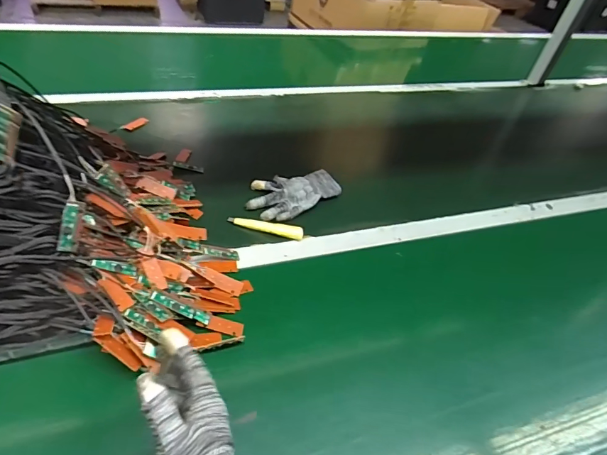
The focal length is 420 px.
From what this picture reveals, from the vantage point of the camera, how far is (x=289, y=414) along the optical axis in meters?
0.50

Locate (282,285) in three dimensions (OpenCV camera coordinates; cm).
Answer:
(-3.3, 8.8, 64.0)

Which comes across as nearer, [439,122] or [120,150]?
[120,150]

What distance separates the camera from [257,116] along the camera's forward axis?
1082mm

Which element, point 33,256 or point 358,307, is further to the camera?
point 358,307

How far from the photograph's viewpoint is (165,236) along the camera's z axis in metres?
0.56

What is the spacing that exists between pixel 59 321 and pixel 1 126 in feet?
0.75

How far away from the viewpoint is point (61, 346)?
467mm

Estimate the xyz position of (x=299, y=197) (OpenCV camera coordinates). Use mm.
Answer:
(-8, -53, 757)

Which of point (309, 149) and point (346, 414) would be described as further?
point (309, 149)

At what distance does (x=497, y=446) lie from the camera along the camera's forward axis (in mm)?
497

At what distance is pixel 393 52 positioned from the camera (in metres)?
1.88

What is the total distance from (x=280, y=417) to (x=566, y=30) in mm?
1477

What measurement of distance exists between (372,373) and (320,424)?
5.10 inches

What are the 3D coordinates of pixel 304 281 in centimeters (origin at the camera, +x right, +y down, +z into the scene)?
(0.0, 8.3, 65.0)

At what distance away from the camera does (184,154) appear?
810 millimetres

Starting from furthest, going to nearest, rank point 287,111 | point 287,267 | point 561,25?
1. point 561,25
2. point 287,111
3. point 287,267

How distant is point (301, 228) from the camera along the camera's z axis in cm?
69.1

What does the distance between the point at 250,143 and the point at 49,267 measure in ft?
2.34

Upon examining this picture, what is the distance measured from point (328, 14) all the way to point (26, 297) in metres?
1.78

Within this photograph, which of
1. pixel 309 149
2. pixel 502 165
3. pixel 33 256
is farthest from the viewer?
pixel 309 149

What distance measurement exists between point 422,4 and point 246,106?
3.709 ft

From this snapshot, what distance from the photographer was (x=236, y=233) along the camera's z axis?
2.210 ft
